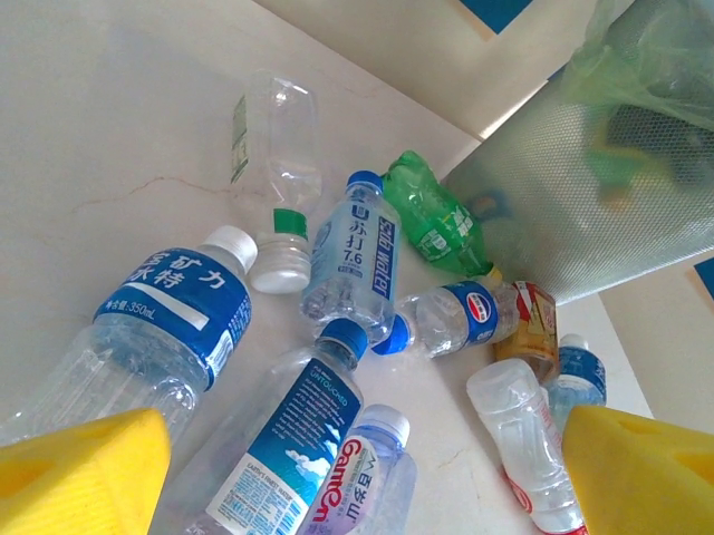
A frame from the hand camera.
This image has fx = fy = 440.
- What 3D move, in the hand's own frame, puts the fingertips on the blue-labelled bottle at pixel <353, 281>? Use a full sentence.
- In the tool frame, the offset from the fingertips to the blue-labelled bottle at pixel <353, 281> is 0.6 cm to the left, 5.9 cm down and 18.2 cm forward.
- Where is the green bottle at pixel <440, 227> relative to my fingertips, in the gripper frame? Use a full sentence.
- Measured from the fingertips in the gripper's frame, the green bottle at pixel <440, 227> lies 7.3 cm to the right, 7.2 cm down and 31.4 cm forward.
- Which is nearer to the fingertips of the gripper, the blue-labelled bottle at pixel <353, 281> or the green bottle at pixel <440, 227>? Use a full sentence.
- In the comparison of the blue-labelled bottle at pixel <353, 281> and the green bottle at pixel <440, 227>, the gripper's nearest is the blue-labelled bottle.
